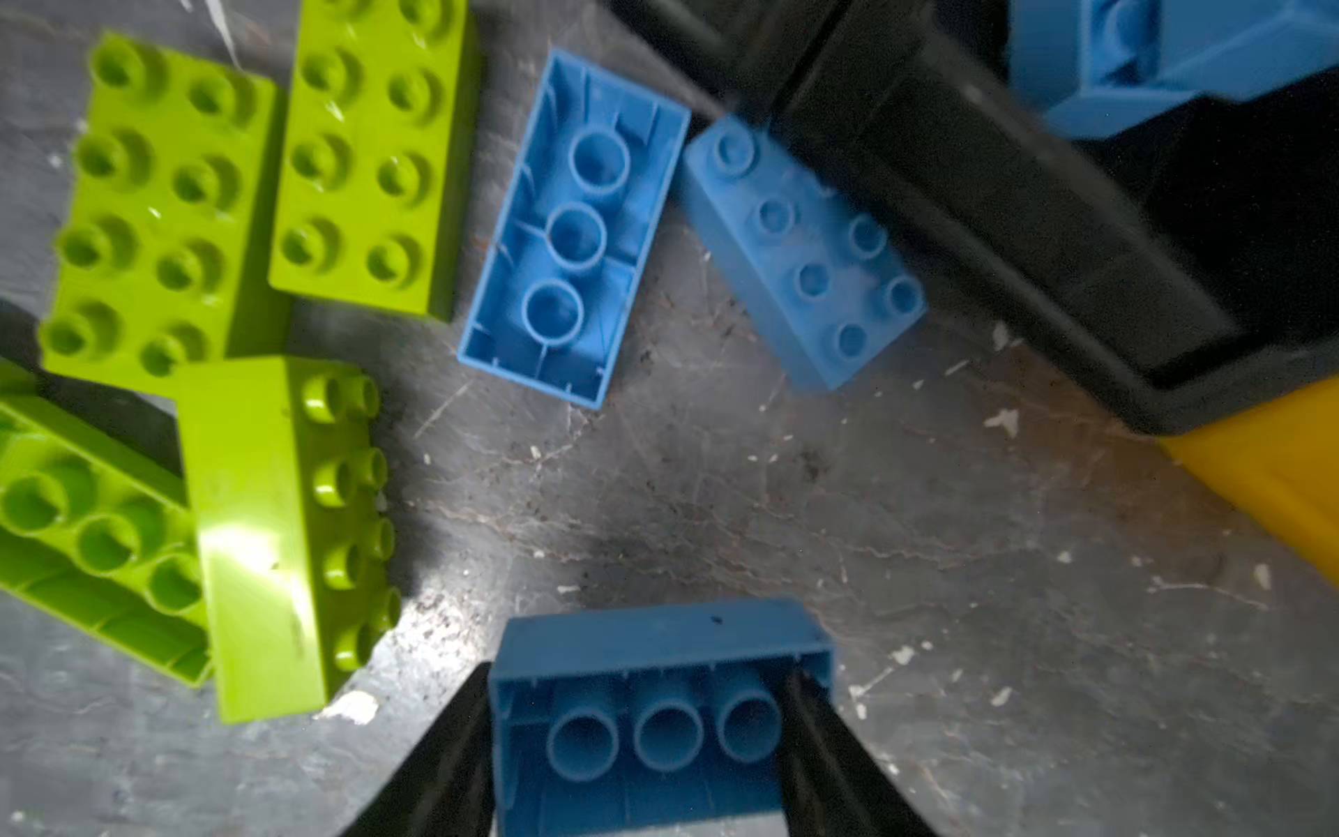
Of left or right, which half of the picture contains the lime green lego at (164, 298)?
Answer: left
Imagine arms parked at each side of the frame. Which arm, right or left, would need to stretch more to reach the lime green lego at (164, 298)?
Answer: right
Rejecting the object shown lower in the frame, which of the green brick at (286, 469) or the lime green lego at (164, 298) would be chosen?
Answer: the lime green lego
Listing the green brick at (286, 469) and the blue brick at (602, 146) by position from left to right, someone accidentally reversed the order. Which ended up first, the green brick at (286, 469) or the blue brick at (602, 146)?
Answer: the blue brick
If the photo is rotated 180 degrees, on which side of the green brick at (286, 469) does the blue brick at (602, 146) appear, left or right?
Answer: left
